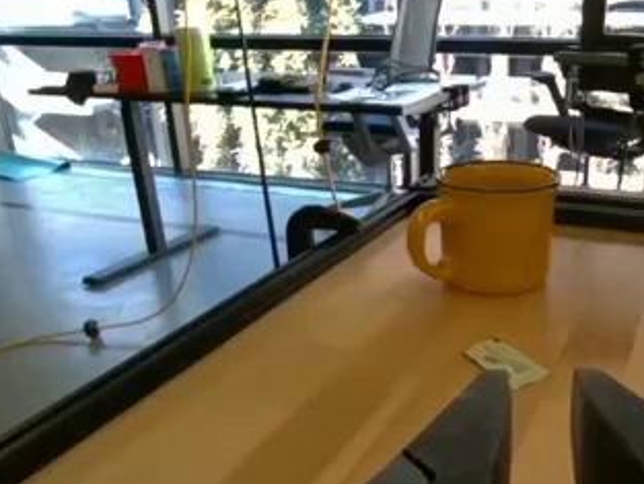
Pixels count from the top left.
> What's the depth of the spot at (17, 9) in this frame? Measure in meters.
It's about 4.399 meters away.
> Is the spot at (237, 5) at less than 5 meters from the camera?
Yes
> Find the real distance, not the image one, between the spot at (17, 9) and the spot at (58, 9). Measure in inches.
Estimated: 11.6 inches.
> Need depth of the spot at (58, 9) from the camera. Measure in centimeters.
Roughly 427.0 centimeters.
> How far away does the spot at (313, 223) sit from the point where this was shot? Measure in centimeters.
70.4 centimeters.
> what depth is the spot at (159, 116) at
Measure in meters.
It's 4.168 meters away.
